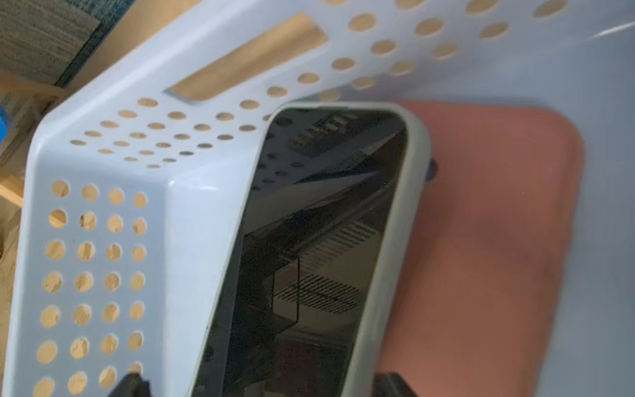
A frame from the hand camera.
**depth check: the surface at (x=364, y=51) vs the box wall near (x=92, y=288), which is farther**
My answer is the box wall near (x=92, y=288).

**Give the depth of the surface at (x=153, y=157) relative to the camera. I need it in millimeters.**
It's roughly 210 millimeters from the lens.

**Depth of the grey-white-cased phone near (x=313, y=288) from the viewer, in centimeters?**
The grey-white-cased phone near (x=313, y=288) sits about 14.7 centimeters away.

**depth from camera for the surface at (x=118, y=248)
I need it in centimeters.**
The camera is 21.3 centimeters from the surface at (x=118, y=248).

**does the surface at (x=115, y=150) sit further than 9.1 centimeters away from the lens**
Yes

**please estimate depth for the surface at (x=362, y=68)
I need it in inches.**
Depth: 5.8 inches.

